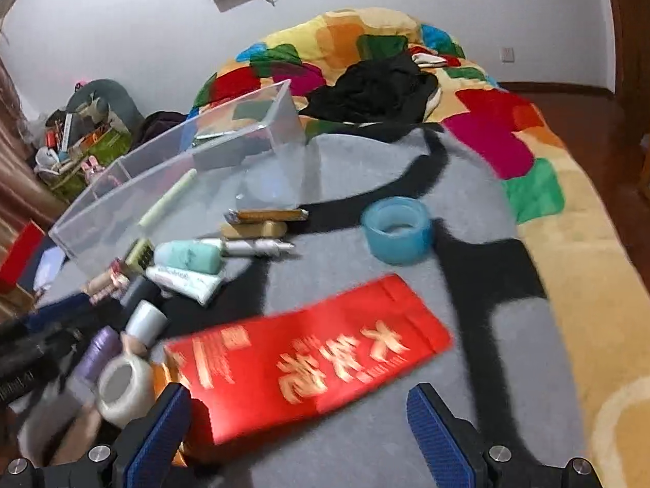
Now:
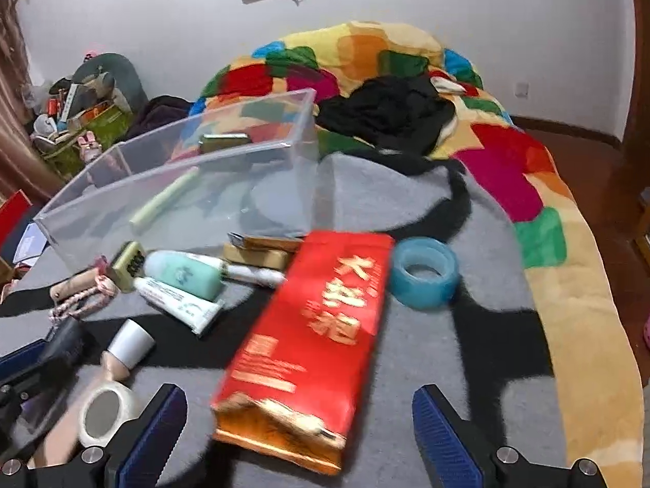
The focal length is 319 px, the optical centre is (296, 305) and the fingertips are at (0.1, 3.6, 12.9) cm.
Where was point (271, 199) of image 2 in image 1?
[262, 183]
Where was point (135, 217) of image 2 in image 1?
[143, 219]
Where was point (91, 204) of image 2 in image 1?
[100, 215]
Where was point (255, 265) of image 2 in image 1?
[251, 237]
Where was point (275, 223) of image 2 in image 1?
[268, 203]
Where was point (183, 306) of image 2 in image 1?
[188, 282]
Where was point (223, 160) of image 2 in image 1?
[212, 153]
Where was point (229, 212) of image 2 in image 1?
[227, 200]
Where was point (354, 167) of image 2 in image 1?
[335, 142]
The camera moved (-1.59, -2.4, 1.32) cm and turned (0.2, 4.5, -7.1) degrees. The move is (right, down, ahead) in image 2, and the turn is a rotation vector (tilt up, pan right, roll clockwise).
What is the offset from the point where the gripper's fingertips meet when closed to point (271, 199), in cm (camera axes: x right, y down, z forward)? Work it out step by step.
In image 1: (262, 183)
Lens distortion: too large to triangulate
Estimated depth ≈ 19.9 cm
Right of the camera ≈ -1.7 cm
Down from the camera ≈ -6.9 cm
From the fingertips = (right, down, depth) - fingertips = (-1.7, -6.9, 19.9) - (0.1, 3.6, 12.9) = (-1.8, -10.5, 7.0) cm
If I closed now, would that point be between the fingertips? no
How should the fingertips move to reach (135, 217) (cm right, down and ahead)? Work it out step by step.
In image 1: (143, 219)
Lens distortion: too large to triangulate
Estimated depth ≈ 21.8 cm
Right of the camera ≈ -12.5 cm
Down from the camera ≈ -6.8 cm
From the fingertips = (right, down, depth) - fingertips = (-12.5, -6.8, 21.8) - (0.1, 3.6, 12.9) = (-12.6, -10.4, 8.9) cm
If I closed now, would that point be between the fingertips? no
